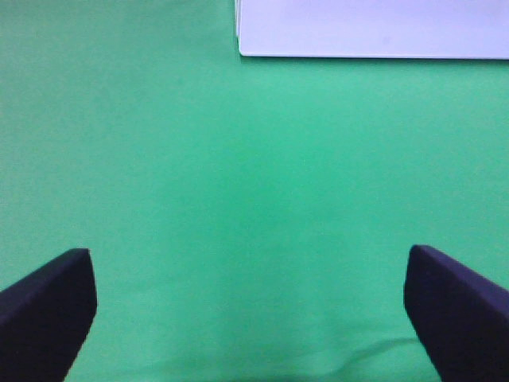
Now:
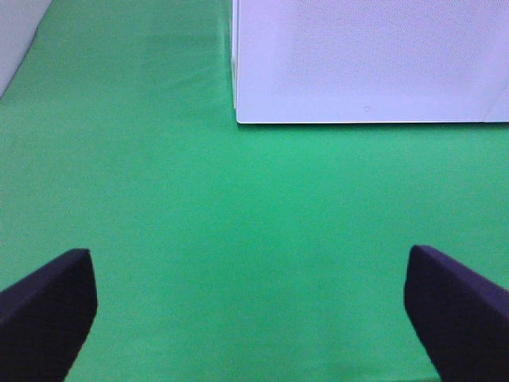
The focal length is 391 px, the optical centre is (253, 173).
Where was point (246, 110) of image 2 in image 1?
[249, 38]
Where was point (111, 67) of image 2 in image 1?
out of view
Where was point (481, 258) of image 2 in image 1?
[494, 213]
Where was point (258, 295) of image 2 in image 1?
[260, 248]
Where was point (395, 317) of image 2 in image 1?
[399, 274]
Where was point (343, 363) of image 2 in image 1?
[343, 318]
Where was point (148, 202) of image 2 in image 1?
[143, 144]
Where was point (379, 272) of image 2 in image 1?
[386, 226]
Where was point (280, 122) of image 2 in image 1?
[288, 55]
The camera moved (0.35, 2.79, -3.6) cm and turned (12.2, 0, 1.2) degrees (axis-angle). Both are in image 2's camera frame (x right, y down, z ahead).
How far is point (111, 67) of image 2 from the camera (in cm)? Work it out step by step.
Same point in image 1: out of view, so can't triangulate
Depth ~ 62.8 cm
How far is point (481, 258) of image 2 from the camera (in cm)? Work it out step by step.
Same point in image 1: (494, 213)
Lens distortion: small
With the camera's turn undone = (494, 213) rotated by (-12.2, 0, -1.2) degrees = (507, 295)
Disparity in y = 295 - 258 = 37 px
Pixels from centre = 295 - 173 = 122 px
Depth = (focal length * move down - pixels from centre * move ahead) / disparity = (391 * 2.79 - 122 * (-3.6)) / 37 = (1090.89 - (-439.2)) / 37 = 1530.09 / 37 = 41.4 cm
